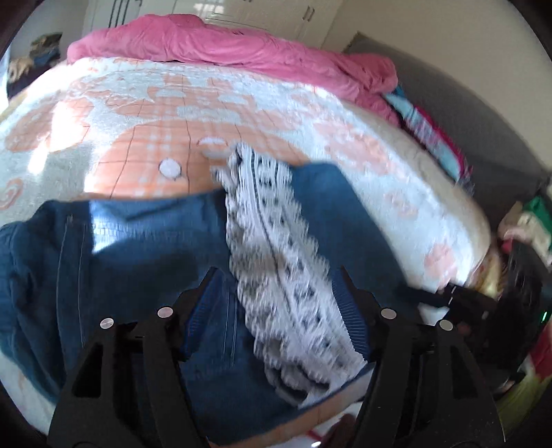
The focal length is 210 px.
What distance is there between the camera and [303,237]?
0.564 ft

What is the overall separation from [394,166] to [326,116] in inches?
8.28

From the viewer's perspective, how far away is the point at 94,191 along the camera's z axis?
0.467 ft

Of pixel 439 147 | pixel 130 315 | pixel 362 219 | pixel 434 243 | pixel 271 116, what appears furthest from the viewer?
pixel 439 147

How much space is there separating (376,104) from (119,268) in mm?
1221

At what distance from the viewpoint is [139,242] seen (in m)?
0.121

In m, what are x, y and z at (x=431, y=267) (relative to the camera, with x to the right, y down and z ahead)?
(0.221, 0.069, 0.237)

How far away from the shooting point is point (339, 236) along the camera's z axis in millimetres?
201

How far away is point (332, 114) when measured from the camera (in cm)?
51.8

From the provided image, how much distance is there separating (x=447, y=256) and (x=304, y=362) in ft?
1.058

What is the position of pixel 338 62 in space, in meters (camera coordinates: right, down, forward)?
(0.335, -0.837, 0.866)

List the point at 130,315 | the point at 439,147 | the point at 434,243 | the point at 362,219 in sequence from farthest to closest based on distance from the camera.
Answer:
1. the point at 439,147
2. the point at 434,243
3. the point at 362,219
4. the point at 130,315

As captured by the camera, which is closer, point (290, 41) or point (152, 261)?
point (152, 261)

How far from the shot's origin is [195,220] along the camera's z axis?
0.494 ft

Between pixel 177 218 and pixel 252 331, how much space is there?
0.096 m

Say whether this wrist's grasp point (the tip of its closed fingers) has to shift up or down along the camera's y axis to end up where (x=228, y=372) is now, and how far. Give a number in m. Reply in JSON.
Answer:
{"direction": "down", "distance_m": 0.054}

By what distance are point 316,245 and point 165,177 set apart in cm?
15.7

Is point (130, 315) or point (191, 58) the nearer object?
point (130, 315)

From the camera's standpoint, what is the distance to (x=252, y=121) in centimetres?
32.6

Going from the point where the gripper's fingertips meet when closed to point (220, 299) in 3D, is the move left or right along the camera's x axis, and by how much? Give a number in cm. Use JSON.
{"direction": "left", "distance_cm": 3.5}

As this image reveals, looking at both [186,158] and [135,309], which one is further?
[186,158]

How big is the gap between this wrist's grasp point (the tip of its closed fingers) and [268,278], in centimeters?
0.8

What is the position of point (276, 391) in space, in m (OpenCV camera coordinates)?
(0.001, 0.105, 0.098)

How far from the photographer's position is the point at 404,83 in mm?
1188

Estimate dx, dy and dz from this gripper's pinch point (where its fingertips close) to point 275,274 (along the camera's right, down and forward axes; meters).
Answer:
(0.000, 0.002, 0.008)

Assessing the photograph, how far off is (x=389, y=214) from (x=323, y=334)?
0.225 meters

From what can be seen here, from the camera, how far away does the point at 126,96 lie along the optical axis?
26.3 cm
